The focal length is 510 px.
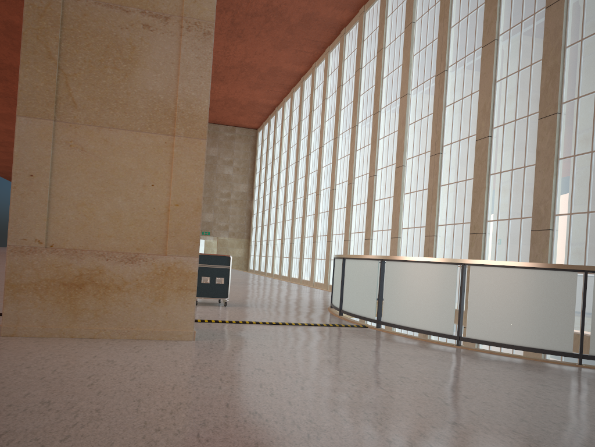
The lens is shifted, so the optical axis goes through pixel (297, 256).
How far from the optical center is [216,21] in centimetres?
3496

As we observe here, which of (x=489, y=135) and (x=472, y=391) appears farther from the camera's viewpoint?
(x=489, y=135)

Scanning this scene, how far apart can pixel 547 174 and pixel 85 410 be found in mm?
15010

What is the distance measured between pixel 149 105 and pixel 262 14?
2810 centimetres

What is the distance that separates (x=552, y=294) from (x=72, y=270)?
8371mm

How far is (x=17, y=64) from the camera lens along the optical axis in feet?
152

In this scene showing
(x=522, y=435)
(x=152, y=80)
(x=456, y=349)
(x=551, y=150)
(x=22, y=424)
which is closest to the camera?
(x=22, y=424)

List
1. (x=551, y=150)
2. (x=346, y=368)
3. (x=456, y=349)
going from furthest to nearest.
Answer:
1. (x=551, y=150)
2. (x=456, y=349)
3. (x=346, y=368)

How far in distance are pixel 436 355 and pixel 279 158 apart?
142 ft

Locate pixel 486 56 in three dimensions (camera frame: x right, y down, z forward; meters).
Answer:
(6.99, -7.44, 19.05)

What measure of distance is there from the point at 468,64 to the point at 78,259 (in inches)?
692

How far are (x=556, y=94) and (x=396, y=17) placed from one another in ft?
46.3

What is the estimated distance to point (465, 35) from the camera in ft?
68.0

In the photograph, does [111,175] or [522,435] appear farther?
[111,175]

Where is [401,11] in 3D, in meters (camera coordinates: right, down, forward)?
(5.39, -12.66, 26.57)

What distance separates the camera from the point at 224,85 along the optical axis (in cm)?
4816

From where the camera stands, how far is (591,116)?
14.4 metres

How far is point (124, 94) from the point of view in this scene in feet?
28.5

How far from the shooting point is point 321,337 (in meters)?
10.4

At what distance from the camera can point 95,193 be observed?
28.1 feet

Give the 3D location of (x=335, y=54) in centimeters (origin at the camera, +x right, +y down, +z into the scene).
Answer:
(271, -1439, 3655)

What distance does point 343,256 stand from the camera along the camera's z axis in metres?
14.6

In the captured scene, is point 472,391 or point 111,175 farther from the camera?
point 111,175
